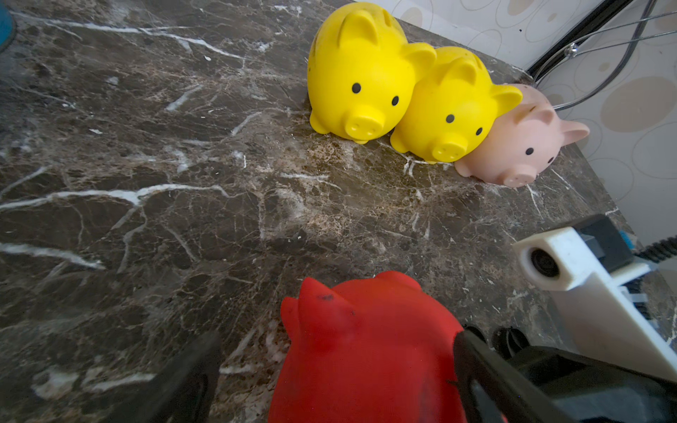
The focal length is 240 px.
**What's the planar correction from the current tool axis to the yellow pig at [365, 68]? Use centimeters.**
right by 2 cm and up by 10 cm

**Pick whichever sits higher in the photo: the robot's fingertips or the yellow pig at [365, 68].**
the yellow pig at [365, 68]

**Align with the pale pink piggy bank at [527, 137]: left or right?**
right

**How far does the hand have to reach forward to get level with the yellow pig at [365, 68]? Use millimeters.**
around 152 mm

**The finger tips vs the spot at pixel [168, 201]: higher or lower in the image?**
lower

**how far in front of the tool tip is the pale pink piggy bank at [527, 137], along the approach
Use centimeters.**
around 19 cm

